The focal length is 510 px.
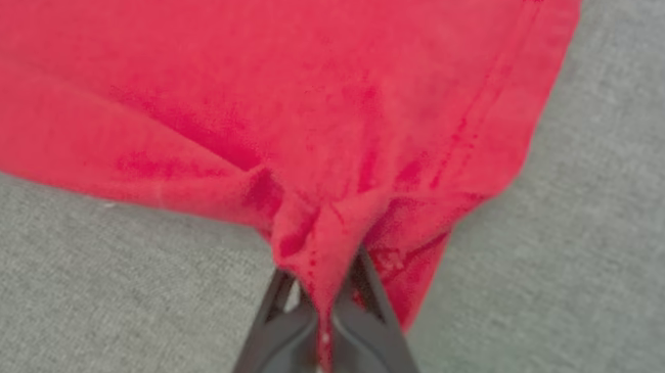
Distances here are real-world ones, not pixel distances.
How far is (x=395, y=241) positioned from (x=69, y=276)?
10.0cm

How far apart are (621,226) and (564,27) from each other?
0.064 m

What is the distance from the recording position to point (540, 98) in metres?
0.155

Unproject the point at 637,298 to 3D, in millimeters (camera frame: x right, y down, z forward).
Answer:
(86, 32, 141)

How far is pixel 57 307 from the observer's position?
14.9 centimetres

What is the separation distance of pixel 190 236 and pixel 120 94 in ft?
0.163

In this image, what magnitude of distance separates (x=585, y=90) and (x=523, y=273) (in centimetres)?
6.1

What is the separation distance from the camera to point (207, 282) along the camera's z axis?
14.7 centimetres

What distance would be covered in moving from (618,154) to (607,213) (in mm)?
19

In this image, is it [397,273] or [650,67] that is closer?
[397,273]

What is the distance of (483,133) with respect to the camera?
0.477 feet

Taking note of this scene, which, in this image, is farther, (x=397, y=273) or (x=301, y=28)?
(x=301, y=28)

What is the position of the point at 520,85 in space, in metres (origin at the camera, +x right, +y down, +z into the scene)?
(0.055, -0.030, 0.152)

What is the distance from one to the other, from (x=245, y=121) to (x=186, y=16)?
4.2 cm

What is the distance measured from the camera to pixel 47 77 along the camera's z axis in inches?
6.13

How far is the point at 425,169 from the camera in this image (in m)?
0.141

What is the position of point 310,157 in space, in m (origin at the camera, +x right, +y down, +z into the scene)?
(-0.006, -0.008, 0.144)

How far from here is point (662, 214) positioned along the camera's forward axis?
148 millimetres

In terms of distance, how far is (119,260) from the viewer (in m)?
0.151

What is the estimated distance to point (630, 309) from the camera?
0.141 metres
